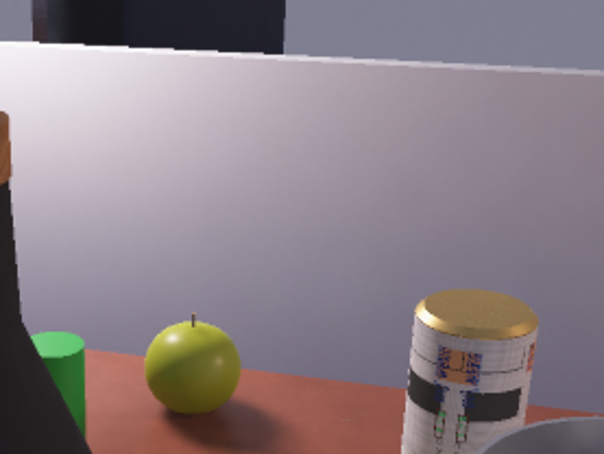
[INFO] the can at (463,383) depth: 68.2 centimetres.
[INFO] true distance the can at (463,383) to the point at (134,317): 52.3 centimetres.
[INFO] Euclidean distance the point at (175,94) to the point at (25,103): 14.2 centimetres.
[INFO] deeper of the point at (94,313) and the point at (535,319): The point at (94,313).
